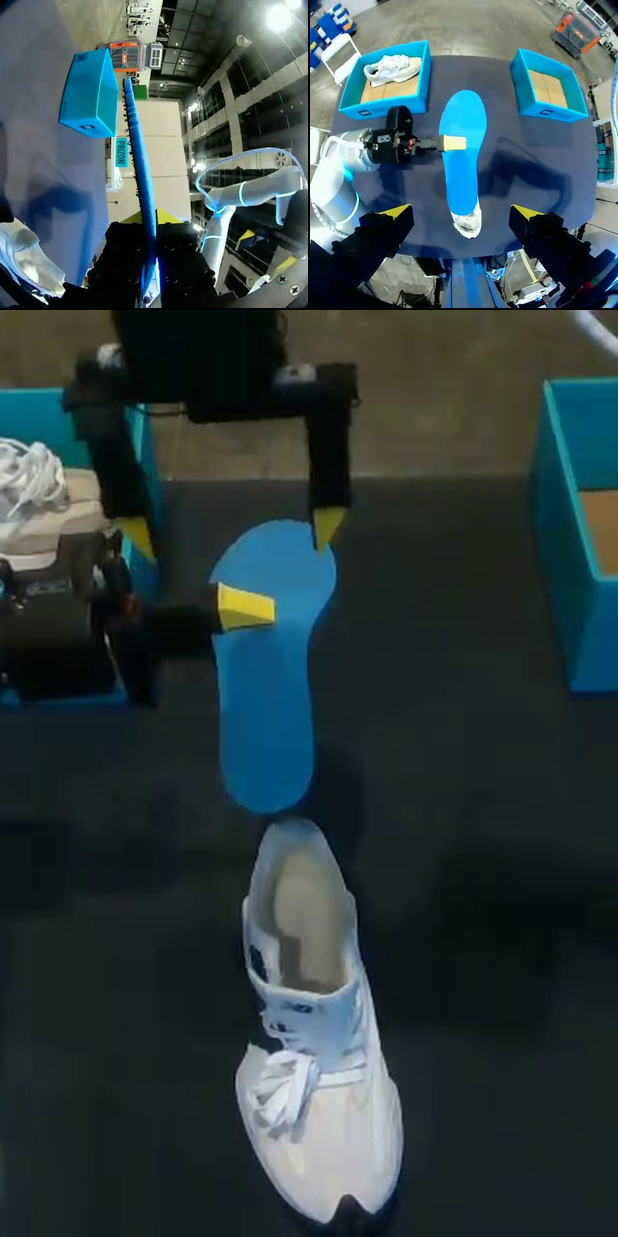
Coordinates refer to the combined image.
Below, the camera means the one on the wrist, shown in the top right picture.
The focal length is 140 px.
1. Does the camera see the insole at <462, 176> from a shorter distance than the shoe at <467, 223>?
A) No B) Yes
B) Yes
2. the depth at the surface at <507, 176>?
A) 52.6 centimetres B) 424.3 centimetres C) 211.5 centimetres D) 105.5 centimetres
A) 52.6 centimetres
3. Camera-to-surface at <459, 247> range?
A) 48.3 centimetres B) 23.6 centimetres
A) 48.3 centimetres
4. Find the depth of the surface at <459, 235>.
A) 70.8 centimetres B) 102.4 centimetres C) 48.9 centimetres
C) 48.9 centimetres
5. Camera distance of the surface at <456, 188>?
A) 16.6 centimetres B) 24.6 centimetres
B) 24.6 centimetres
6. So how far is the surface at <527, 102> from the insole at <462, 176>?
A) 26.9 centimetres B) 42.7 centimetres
B) 42.7 centimetres
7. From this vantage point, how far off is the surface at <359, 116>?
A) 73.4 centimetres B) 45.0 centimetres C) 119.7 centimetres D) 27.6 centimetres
B) 45.0 centimetres
